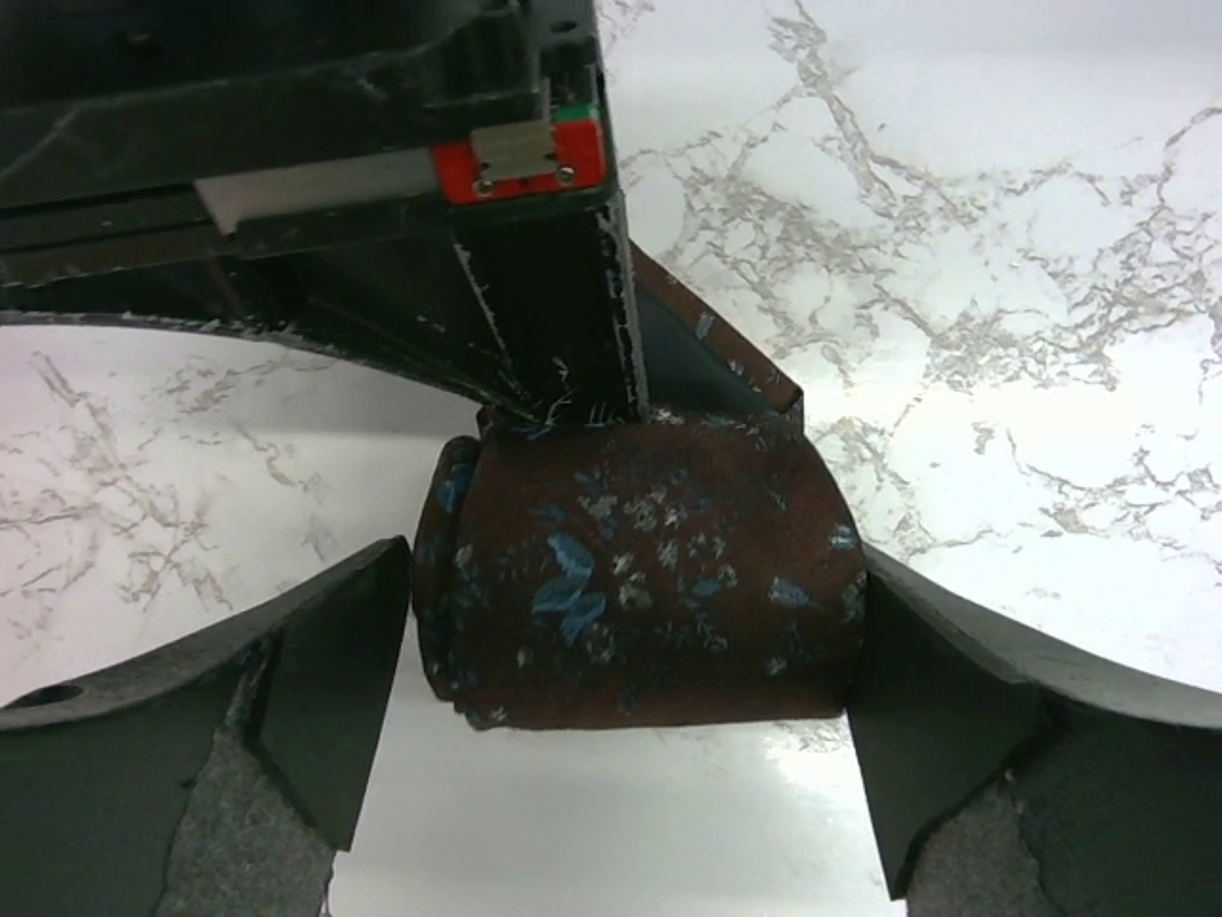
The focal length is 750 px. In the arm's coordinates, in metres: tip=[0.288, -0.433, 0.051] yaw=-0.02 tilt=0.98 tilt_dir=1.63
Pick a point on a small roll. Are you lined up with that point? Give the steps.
Small roll: pixel (659, 572)
Going straight down, the gripper lands at: (614, 555)
Error right in the picture ≈ 0.011 m
Error up in the picture ≈ -0.002 m
Picture right, in the arm's axes = (cos(yaw), sin(yaw)) = (cos(-0.02), sin(-0.02)) = (1.000, -0.020)
Picture up, in the arm's axes = (-sin(yaw), cos(yaw)) = (0.020, 1.000)
Move = error right × picture right + error up × picture up = 0.011 × (1.000, -0.020) + (-0.002) × (0.020, 1.000) = (0.011, -0.002) m
Target = tip + move = (0.288, -0.433) + (0.011, -0.002) = (0.299, -0.435) m
Distance to move = √(0.011² + (-0.002)²) = 0.011 m
Lined up (within 0.02 m)? 0.011 < 0.02, so yes
